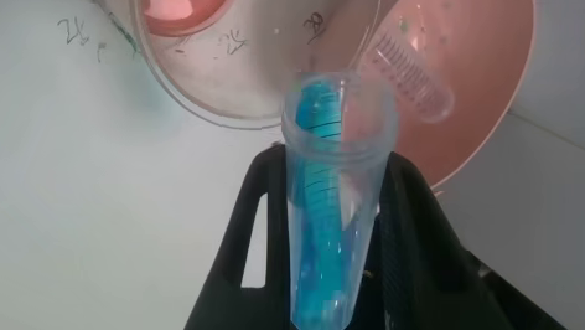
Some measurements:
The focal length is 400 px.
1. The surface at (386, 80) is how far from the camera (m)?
0.284 m
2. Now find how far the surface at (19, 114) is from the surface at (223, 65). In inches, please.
4.1 in
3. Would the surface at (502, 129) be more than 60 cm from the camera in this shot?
no
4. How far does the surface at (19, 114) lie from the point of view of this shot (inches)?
7.6 in
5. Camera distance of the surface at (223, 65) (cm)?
23.4 cm
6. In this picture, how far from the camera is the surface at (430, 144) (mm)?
297 mm
